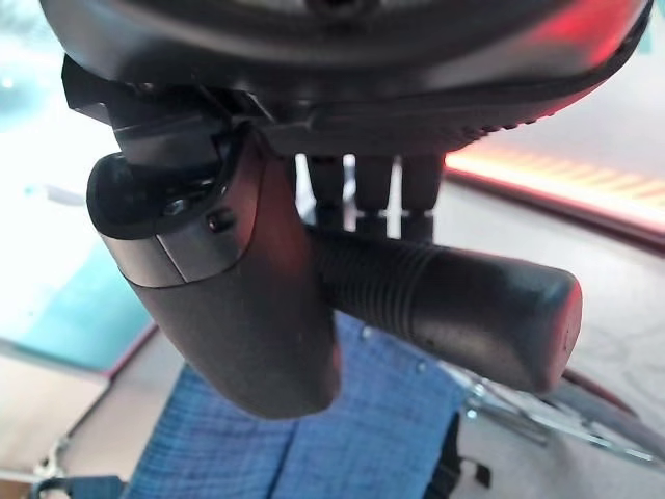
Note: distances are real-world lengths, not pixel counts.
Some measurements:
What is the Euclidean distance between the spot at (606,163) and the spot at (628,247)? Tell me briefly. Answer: ~19.0 centimetres
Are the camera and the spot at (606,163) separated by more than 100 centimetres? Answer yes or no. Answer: no
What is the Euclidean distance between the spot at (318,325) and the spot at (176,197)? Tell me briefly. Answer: Just about 4.7 centimetres.
